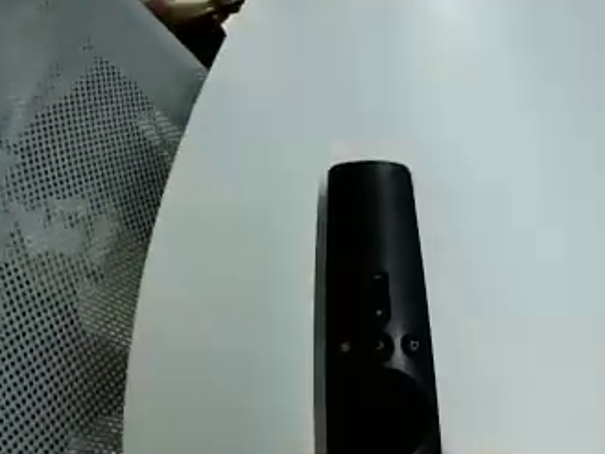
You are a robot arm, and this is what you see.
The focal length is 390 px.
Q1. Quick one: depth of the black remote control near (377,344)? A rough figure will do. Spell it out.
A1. Twelve centimetres.

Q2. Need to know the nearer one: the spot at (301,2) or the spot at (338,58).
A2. The spot at (338,58).

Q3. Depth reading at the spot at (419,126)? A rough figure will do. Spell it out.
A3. Twenty centimetres.

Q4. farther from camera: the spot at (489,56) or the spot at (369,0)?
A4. The spot at (369,0).

